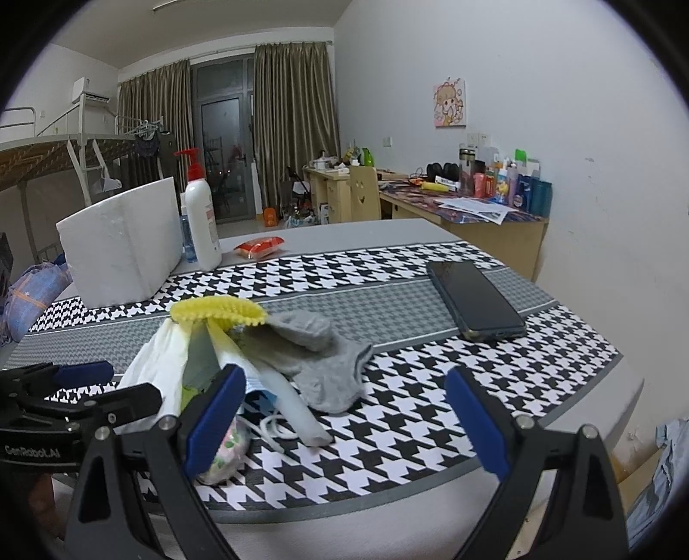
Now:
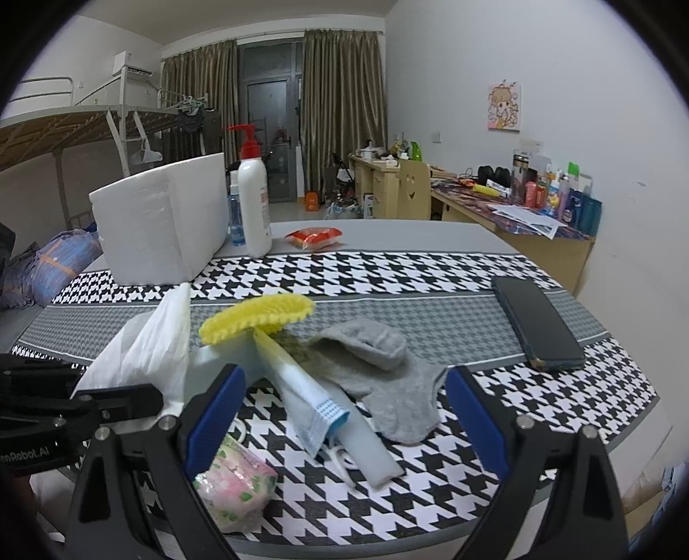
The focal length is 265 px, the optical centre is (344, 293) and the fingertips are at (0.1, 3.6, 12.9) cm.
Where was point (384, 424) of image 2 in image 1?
[310, 395]
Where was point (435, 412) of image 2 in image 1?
[357, 384]
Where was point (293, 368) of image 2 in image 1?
[229, 354]
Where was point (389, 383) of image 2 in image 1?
[318, 362]
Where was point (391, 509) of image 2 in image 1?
[322, 474]
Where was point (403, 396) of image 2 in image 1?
[329, 372]
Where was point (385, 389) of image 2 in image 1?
[314, 367]
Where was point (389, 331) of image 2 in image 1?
[317, 317]
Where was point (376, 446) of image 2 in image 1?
[307, 418]
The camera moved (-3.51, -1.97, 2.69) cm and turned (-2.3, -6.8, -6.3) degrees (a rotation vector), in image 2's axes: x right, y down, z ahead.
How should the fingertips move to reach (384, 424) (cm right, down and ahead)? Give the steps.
Same point in image 1: (310, 395)
Lens distortion: too large to triangulate
Estimated depth ~ 15.1 cm
Right of the camera ~ 2.5 cm
Down from the camera ~ 8.3 cm
Offset = (right, down, depth) - fingertips = (2.5, 8.3, 15.1) - (0.1, 3.6, 12.9) = (2.4, 4.7, 2.2) cm
If I closed now, would that point be between the fingertips? no
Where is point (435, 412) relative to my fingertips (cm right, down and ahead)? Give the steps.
Same point in image 1: (357, 384)
Lens distortion: too large to triangulate
Estimated depth ~ 15.0 cm
Right of the camera ~ 5.8 cm
Down from the camera ~ 7.6 cm
Offset = (right, down, depth) - fingertips = (5.8, 7.6, 15.0) - (0.1, 3.6, 12.9) = (5.7, 4.0, 2.1) cm
If I closed now, would that point be between the fingertips? no
